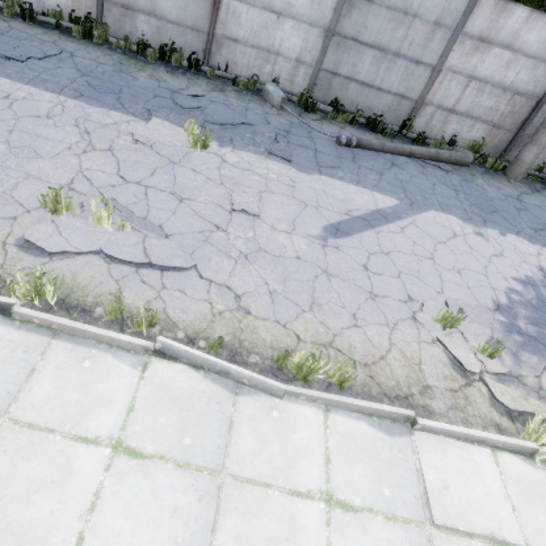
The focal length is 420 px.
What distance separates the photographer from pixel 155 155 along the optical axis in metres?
7.37

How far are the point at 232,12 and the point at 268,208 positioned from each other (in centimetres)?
650

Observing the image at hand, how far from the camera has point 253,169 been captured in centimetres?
803

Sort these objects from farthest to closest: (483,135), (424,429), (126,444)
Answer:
(483,135)
(424,429)
(126,444)

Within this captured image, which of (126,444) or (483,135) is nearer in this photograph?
(126,444)

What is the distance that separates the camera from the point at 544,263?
28.7 ft

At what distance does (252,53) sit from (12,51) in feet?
19.1

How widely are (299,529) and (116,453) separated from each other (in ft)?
5.68

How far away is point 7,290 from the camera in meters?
4.38

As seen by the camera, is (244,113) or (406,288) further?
(244,113)

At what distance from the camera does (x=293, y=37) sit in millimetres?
10631

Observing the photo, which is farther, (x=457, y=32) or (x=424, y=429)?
(x=457, y=32)

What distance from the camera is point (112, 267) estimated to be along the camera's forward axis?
5.26 metres

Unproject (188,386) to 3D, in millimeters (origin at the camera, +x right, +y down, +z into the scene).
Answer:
(-894, 1157, 4463)

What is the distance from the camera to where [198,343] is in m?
4.87

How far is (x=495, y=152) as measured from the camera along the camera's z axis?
1243cm

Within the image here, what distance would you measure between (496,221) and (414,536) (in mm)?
7453

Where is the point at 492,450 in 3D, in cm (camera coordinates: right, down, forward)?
(248, 198, 511)

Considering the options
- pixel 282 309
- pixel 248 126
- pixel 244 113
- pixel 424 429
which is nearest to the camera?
pixel 424 429

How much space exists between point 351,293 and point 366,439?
2.18 metres

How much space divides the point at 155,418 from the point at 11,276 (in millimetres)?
2378

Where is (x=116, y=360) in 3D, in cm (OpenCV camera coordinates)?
(-165, 89, 441)

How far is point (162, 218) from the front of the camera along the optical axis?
620 cm
